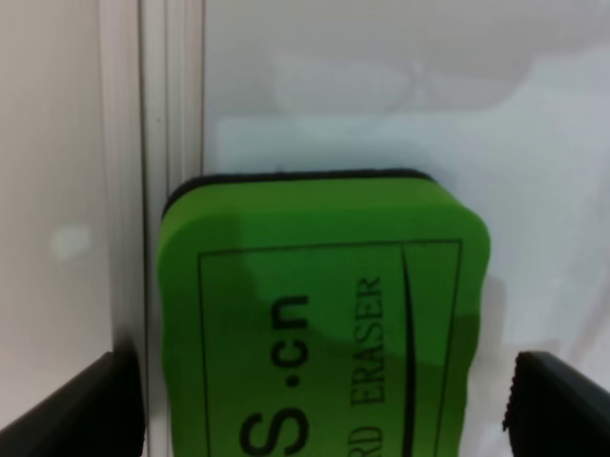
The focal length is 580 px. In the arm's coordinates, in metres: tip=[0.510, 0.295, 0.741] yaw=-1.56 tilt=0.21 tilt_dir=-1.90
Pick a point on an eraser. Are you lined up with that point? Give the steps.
Eraser: pixel (324, 315)
Spot straight below the gripper: (326, 373)
Gap right in the picture ≈ -0.004 m
Gap up in the picture ≈ 0.028 m
Picture right, in the arm's axes = (cos(yaw), sin(yaw)) = (cos(-1.56), sin(-1.56)) = (0.011, -1.000)
Picture up, in the arm's axes = (-sin(yaw), cos(yaw)) = (1.000, 0.011)
Move = gap right × picture right + gap up × picture up = -0.004 × (0.011, -1.000) + 0.028 × (1.000, 0.011) = (0.028, 0.004) m
Goal = tip + move = (0.510, 0.295) + (0.028, 0.004) = (0.538, 0.299) m
Length of the move = √(0.028² + 0.004²) = 0.028 m
Lined up (within 0.02 m)? 0.028 ≥ 0.02, so no
